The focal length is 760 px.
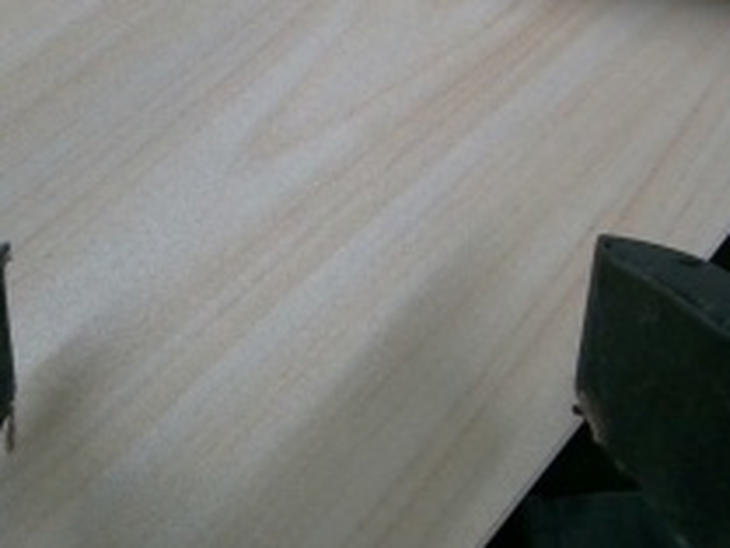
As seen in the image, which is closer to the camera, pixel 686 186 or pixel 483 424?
pixel 483 424

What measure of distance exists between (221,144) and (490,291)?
0.168ft

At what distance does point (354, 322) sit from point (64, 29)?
0.247ft

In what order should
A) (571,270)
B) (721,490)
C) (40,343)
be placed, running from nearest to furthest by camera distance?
1. (721,490)
2. (40,343)
3. (571,270)

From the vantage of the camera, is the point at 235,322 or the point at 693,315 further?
the point at 235,322

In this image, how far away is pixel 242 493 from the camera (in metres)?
0.110

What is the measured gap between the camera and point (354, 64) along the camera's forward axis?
13.9cm

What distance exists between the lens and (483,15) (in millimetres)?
148

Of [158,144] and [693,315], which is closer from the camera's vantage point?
[693,315]

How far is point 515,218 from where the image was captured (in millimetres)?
134

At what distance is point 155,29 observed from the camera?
134 millimetres

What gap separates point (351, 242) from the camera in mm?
127

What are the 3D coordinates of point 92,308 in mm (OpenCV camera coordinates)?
(-43, 6, 115)

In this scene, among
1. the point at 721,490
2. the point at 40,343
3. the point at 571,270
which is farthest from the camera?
the point at 571,270

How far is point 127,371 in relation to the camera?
11.3 cm

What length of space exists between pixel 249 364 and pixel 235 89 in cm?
5.0

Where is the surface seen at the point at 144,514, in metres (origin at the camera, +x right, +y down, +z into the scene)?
(-0.031, 0.034, 0.106)

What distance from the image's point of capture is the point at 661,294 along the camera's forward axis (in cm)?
8.4

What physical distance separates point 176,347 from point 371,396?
31 millimetres

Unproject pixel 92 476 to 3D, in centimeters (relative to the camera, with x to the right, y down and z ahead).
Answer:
(-3.9, 2.9, 10.7)

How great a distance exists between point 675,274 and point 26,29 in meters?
0.113

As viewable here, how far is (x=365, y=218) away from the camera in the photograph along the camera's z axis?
0.129m
